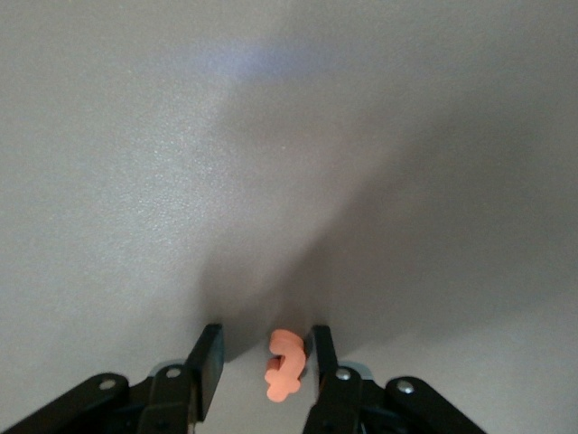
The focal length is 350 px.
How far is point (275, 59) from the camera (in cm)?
13.3
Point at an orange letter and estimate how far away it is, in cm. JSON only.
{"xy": [284, 365], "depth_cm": 15.0}
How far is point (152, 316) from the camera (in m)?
0.16
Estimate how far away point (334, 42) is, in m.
0.13
